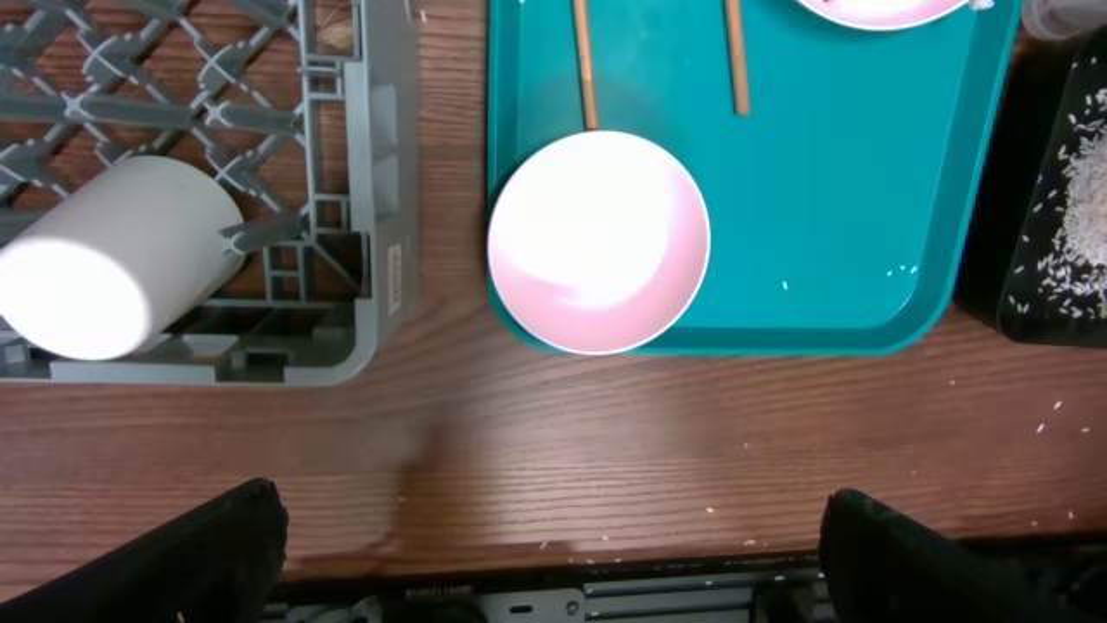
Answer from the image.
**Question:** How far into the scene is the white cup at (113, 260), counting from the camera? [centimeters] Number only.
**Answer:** 21.7

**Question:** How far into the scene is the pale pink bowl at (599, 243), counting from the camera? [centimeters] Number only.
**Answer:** 33.4

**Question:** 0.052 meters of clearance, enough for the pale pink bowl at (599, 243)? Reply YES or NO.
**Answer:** NO.

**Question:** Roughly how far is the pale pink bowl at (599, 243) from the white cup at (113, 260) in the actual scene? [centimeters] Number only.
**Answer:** 23.1

